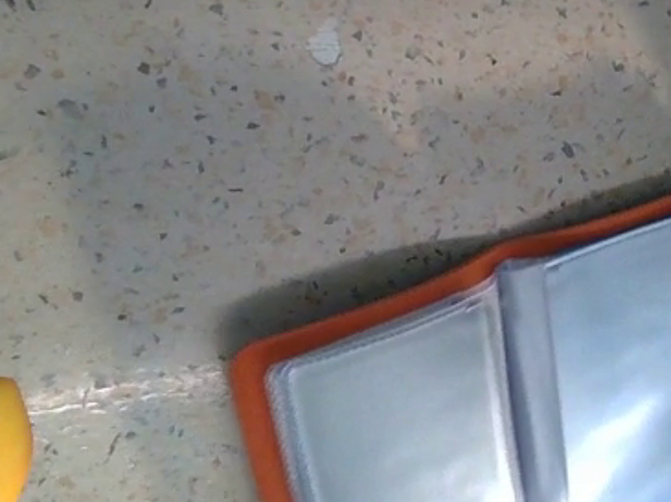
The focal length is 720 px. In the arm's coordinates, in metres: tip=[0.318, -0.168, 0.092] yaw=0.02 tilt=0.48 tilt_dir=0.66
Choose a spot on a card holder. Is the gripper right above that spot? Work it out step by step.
Card holder: at (499, 418)
Spot straight below the gripper: (248, 246)
Gap right in the image ≈ 0.059 m
Gap up in the image ≈ -0.049 m
Image right, in the arm's axes = (cos(yaw), sin(yaw)) = (cos(0.02), sin(0.02)) = (1.000, 0.020)
Image up, in the arm's axes = (-sin(yaw), cos(yaw)) = (-0.020, 1.000)
Move = gap right × image right + gap up × image up = 0.059 × (1.000, 0.020) + (-0.049) × (-0.020, 1.000) = (0.060, -0.048) m
Goal = tip + move = (0.318, -0.168) + (0.060, -0.048) = (0.378, -0.216) m
Length of the move = √(0.060² + (-0.048)²) = 0.077 m
Lined up (within 0.02 m)? 0.077 ≥ 0.02, so no
